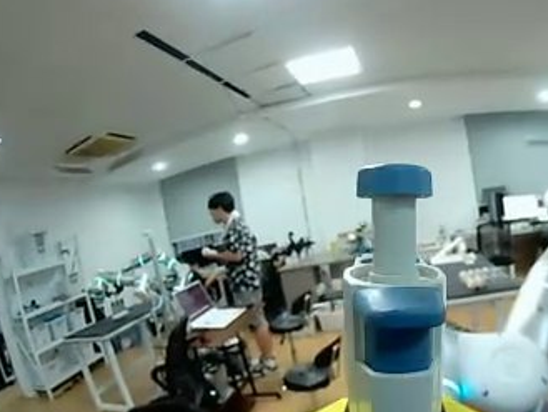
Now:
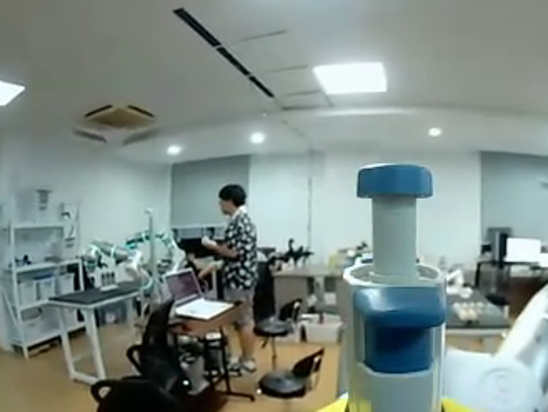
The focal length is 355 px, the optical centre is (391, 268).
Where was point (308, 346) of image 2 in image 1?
[325, 335]
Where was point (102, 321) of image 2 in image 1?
[119, 347]
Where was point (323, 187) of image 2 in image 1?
[313, 175]
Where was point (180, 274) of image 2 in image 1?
[189, 288]
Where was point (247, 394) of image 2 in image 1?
[273, 392]
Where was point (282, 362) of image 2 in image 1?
[302, 356]
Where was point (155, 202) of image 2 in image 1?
[151, 220]
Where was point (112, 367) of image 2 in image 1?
[138, 392]
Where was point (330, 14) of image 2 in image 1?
[292, 9]
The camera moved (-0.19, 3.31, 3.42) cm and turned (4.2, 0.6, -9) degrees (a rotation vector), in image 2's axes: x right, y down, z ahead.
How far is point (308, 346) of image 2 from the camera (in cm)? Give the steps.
Same point in image 1: (325, 335)
Lens distortion: small
Corrected for the turn = (325, 335) rotated by (-4.2, -0.6, 9) degrees = (308, 351)
Shift in y = 351 - 346 = 5 px, too small to triangulate
Depth by eye ≈ 362.0 cm
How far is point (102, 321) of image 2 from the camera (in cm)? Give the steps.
Same point in image 1: (119, 347)
Lens distortion: too large to triangulate
Depth by eye ≈ 375.4 cm
